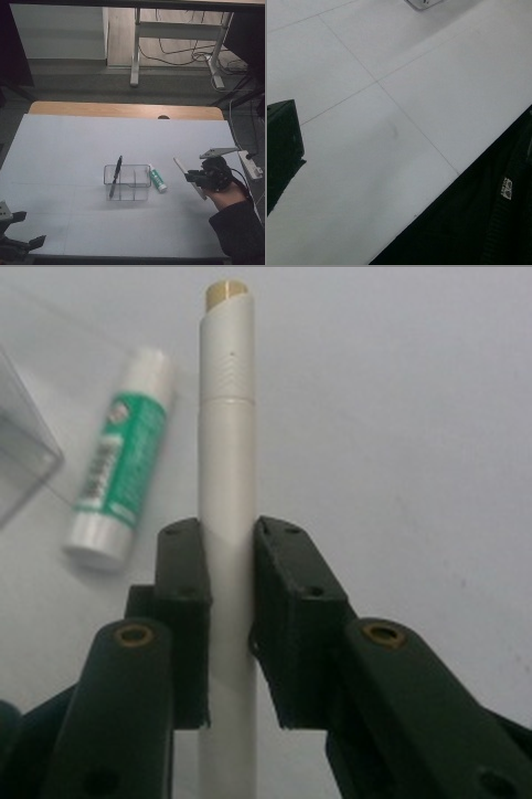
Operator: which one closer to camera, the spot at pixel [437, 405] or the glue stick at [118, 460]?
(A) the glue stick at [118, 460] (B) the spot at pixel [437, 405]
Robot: A
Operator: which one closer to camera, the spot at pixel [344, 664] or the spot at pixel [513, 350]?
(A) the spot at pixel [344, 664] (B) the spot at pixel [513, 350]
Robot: A
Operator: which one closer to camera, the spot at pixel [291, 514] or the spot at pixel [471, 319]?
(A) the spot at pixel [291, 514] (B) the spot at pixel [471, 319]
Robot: A
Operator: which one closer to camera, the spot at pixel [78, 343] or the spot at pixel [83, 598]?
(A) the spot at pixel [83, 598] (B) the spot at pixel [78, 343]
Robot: A
